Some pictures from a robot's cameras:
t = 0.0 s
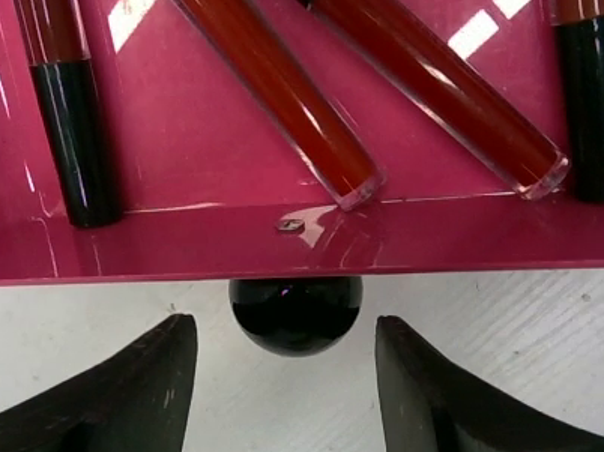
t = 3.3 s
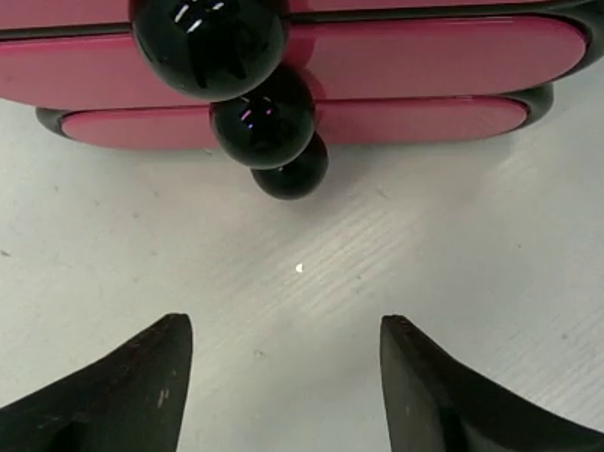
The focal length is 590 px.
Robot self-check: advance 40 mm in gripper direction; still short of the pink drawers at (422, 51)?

Yep.

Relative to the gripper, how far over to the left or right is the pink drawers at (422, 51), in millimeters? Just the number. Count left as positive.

-37

